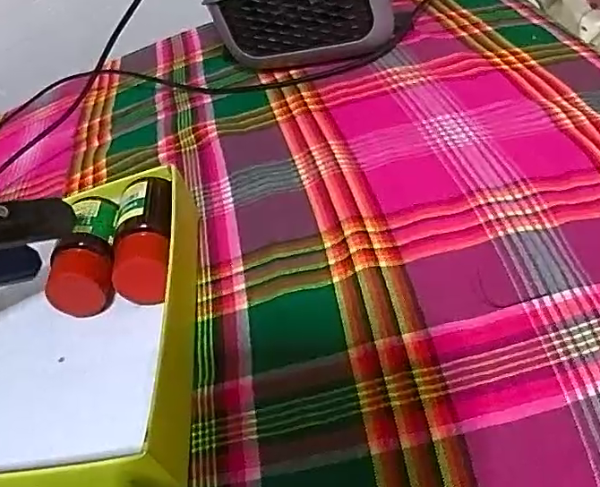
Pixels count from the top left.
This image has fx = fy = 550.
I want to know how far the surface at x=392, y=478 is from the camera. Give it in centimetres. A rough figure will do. 16 centimetres.
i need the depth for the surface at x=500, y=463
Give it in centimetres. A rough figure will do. 16 centimetres.
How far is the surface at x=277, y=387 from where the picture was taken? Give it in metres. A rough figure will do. 0.19 metres.
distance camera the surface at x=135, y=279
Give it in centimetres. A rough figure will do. 22 centimetres.
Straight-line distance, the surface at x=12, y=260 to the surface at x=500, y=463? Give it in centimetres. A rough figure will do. 21 centimetres.
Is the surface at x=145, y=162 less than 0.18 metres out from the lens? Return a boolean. False
